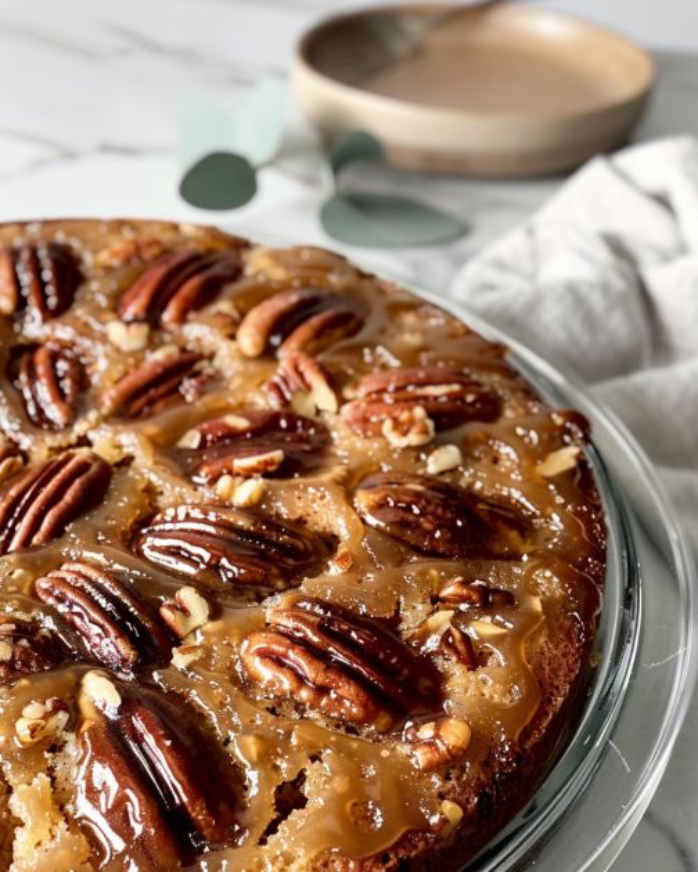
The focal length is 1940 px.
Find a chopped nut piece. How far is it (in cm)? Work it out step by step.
Position in the image: (302, 385)
Endpoints: (277, 367), (335, 410)
Apparent size = √((335 - 277)² + (410 - 367)²) = 72 px
True size ≈ 1.4 cm
Depth = focal length · true size / apparent size = 1940 · 1.4 / 72 = 37.7 cm
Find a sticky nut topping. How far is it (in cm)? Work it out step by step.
Position in the image: (338, 666)
Endpoints: (248, 637), (438, 698)
Apparent size = √((438 - 248)² + (698 - 637)²) = 200 px
True size ≈ 3.3 cm
Depth = focal length · true size / apparent size = 1940 · 3.3 / 200 = 32.0 cm
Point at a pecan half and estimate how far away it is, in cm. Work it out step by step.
Position in the image: (231, 546)
Endpoints: (137, 534), (326, 558)
Apparent size = √((326 - 137)² + (558 - 534)²) = 191 px
True size ≈ 3.4 cm
Depth = focal length · true size / apparent size = 1940 · 3.4 / 191 = 34.5 cm
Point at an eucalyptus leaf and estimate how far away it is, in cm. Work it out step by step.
Position in the image: (385, 222)
Endpoints: (320, 215), (466, 229)
Apparent size = √((466 - 320)² + (229 - 215)²) = 147 px
True size ≈ 3.9 cm
Depth = focal length · true size / apparent size = 1940 · 3.9 / 147 = 51.5 cm
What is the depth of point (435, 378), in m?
0.38
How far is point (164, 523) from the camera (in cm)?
34.8
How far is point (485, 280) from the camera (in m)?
0.47
